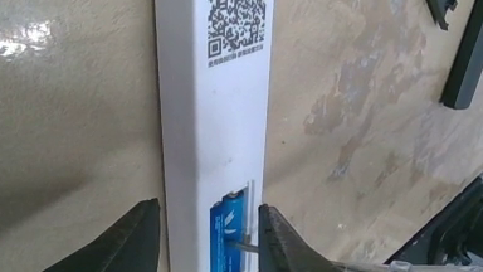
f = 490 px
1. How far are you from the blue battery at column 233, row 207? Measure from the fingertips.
43 mm
